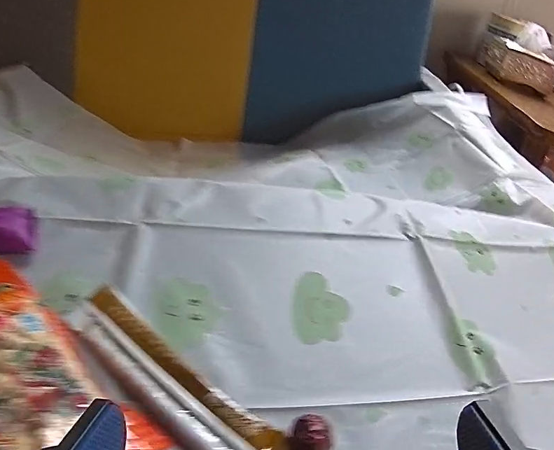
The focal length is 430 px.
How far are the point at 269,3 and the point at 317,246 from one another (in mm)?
637

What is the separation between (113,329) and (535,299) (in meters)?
0.371

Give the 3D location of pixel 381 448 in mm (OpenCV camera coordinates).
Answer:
(64, 135, 232)

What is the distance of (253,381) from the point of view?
0.261 m

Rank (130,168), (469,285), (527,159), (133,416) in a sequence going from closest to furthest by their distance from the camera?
(133,416), (469,285), (130,168), (527,159)

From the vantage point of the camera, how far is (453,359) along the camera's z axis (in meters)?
0.292

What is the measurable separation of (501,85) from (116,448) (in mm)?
1099

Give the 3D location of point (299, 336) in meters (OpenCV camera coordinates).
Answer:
(0.016, 0.078, 0.295)

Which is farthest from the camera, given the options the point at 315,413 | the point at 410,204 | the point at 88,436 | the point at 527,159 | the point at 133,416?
the point at 527,159

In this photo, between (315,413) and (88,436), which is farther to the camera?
(315,413)

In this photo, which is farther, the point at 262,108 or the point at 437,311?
the point at 262,108

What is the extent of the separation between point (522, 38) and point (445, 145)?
54.0 centimetres

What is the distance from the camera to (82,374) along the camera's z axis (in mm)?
213

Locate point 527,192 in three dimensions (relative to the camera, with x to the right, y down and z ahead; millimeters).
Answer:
(357, -57, 545)

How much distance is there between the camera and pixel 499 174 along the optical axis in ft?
1.912

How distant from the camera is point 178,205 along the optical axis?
38.9 centimetres

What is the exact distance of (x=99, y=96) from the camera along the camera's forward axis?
2.790 ft

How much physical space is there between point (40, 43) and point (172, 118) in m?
0.358

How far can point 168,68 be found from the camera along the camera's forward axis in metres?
0.840

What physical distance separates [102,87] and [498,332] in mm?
859

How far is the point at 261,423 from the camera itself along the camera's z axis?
0.225 m

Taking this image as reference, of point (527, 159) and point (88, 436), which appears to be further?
point (527, 159)

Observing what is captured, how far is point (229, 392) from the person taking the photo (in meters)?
0.252
